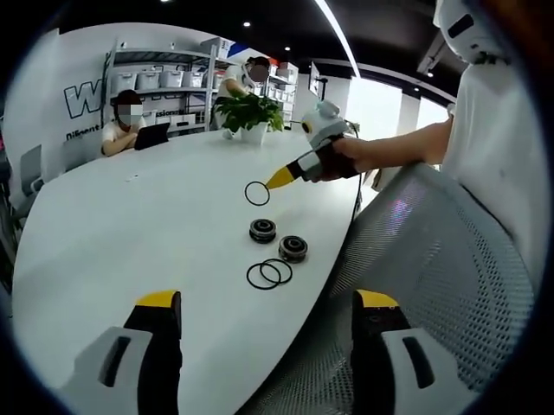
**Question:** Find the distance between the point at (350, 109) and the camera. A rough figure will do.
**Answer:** 467 cm

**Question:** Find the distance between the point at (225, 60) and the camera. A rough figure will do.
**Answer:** 213 cm

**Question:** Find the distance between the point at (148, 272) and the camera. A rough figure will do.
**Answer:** 20 cm

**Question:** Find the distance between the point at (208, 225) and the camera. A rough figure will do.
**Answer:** 31 cm

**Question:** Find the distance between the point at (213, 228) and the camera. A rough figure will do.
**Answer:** 30 cm

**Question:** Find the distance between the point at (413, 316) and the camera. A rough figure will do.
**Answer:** 11 cm

